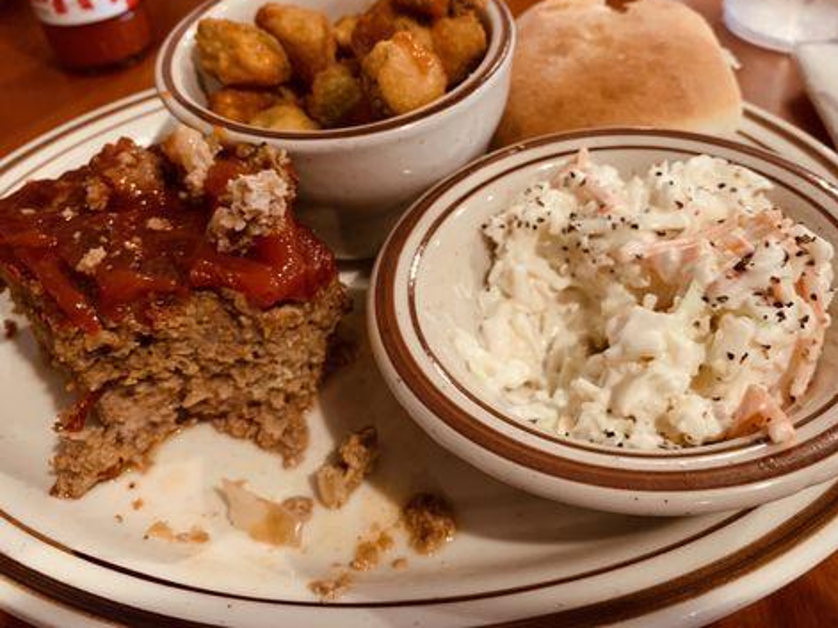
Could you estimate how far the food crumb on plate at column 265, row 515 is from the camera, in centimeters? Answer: Somewhere near 28.3cm.
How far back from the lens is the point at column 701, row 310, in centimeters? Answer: The point at column 701, row 310 sits about 27.9cm away.
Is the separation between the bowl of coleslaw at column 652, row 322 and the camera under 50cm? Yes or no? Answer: yes
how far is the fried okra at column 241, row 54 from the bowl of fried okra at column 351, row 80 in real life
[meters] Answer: They're about 0.031m apart.
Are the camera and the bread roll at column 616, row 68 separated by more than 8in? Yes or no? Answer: yes
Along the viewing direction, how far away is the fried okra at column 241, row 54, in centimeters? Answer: Close to 32.6cm.
